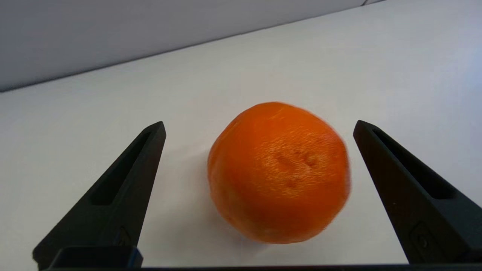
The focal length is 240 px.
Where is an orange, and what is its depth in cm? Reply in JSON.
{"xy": [278, 171], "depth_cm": 10.4}
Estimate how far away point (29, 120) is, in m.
0.15
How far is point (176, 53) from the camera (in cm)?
19.9
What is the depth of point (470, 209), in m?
0.07
